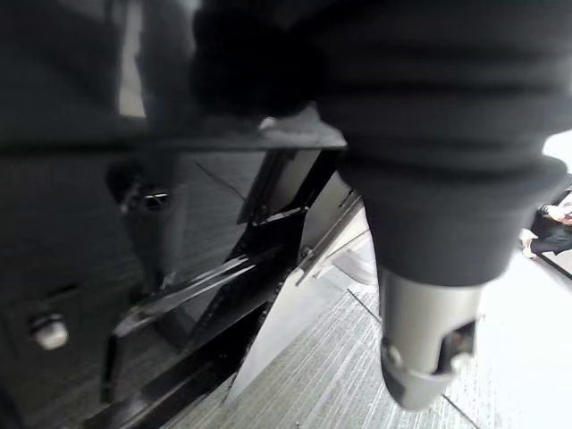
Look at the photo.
[INFO] sensor-to-spot at pixel column 365, row 390 distance: 699 millimeters.
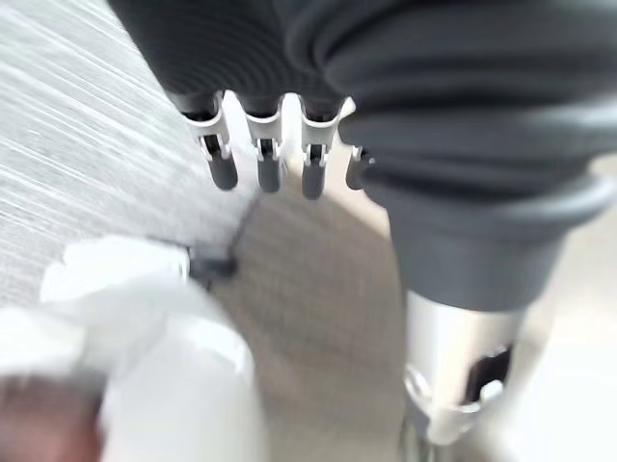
[INFO] sensor-to-spot at pixel column 106, row 378 distance: 179 millimeters.
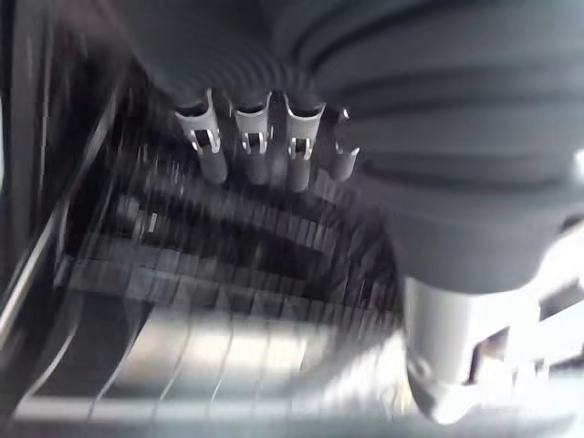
[INFO] sensor-to-spot at pixel column 40, row 92 distance: 152 millimeters.
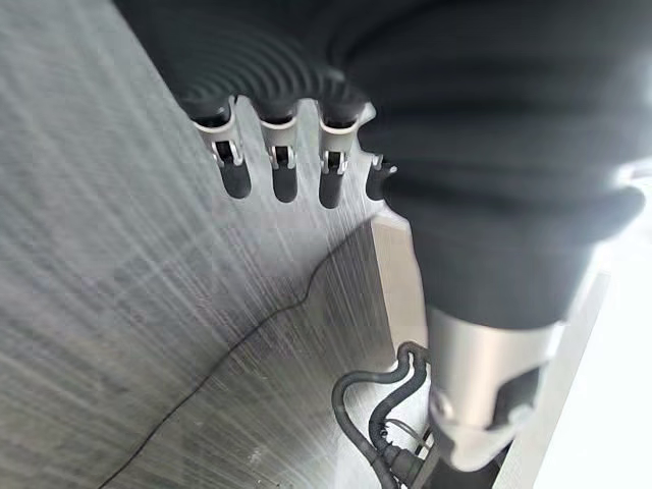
[INFO] sensor-to-spot at pixel column 446, row 400 distance: 65 millimeters.
